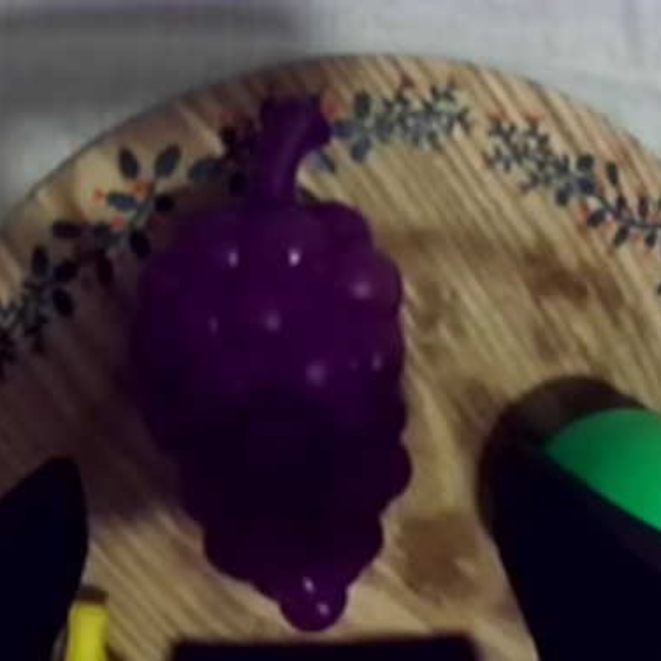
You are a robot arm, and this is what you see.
The width across the grapes at pixel <276, 396> works out to 0.062 meters.
